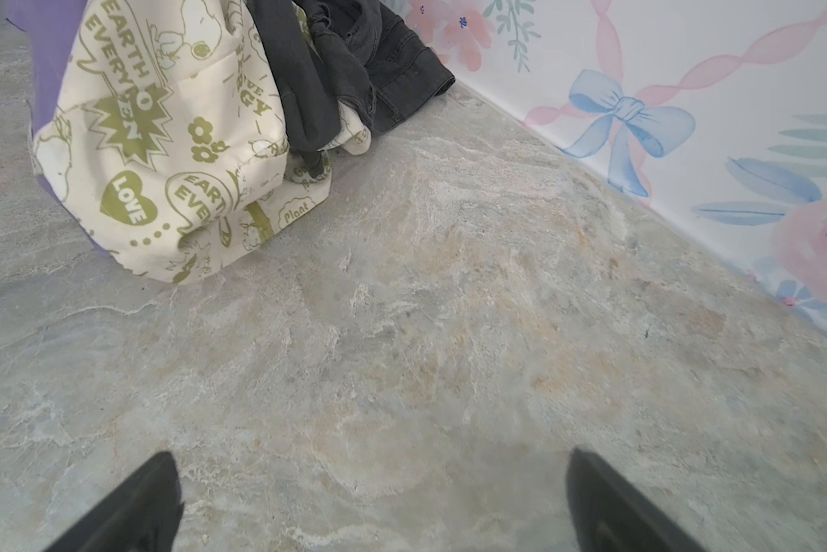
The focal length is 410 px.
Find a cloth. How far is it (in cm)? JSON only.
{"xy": [164, 157], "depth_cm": 27.6}
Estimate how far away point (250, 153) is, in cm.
30.1
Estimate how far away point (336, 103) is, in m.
0.391
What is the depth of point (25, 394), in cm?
31.2
